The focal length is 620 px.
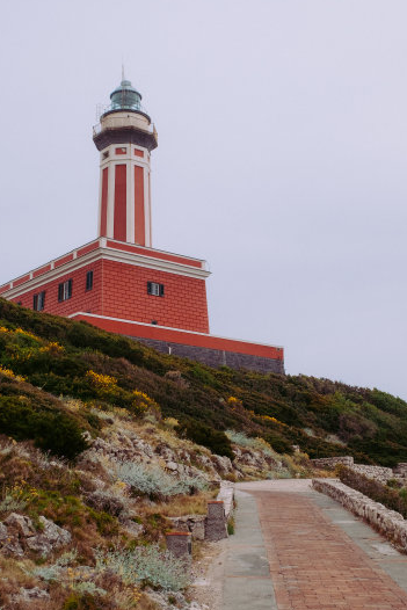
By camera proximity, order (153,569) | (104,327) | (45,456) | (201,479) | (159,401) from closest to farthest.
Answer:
(153,569) < (45,456) < (201,479) < (159,401) < (104,327)

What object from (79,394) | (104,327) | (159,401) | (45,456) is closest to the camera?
(45,456)

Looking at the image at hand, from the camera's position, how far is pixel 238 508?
1381cm

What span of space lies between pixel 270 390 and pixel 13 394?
24241 mm

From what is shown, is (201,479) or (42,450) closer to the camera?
(42,450)

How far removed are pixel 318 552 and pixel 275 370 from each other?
31.4 m

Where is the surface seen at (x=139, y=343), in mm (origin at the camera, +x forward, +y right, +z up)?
(31114, -3200, -1948)

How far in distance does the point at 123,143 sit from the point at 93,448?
31.7 meters

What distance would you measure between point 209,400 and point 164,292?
41.5 ft

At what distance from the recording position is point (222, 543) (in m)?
10.6

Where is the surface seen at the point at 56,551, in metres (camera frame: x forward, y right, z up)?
(7.24, -1.73, -2.89)

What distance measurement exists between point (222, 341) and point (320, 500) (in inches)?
905

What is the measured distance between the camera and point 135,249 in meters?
37.2

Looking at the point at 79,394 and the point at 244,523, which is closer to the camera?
the point at 244,523

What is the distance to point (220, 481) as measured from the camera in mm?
15923

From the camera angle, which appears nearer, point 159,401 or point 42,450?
point 42,450

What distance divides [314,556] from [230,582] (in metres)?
1.77

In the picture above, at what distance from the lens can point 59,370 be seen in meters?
20.3

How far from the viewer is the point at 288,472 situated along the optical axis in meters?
22.4

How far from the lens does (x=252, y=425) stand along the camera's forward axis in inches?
1063

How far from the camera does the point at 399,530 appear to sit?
10015 mm

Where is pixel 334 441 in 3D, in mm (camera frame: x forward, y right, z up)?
(32325, 6789, -7064)

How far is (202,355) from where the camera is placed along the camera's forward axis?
3645 cm
